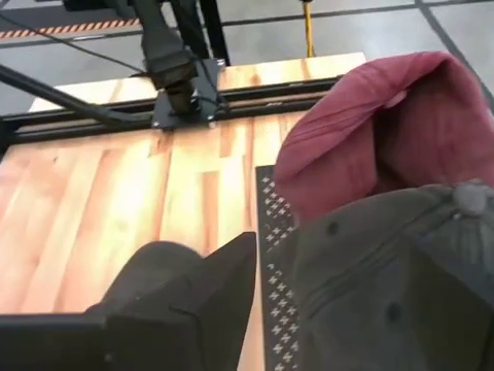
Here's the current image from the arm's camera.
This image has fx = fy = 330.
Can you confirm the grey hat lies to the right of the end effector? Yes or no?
Yes.
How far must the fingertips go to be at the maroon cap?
The Euclidean distance from the gripper fingertips to the maroon cap is 6.4in.
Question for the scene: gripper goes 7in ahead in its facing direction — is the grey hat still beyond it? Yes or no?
No.
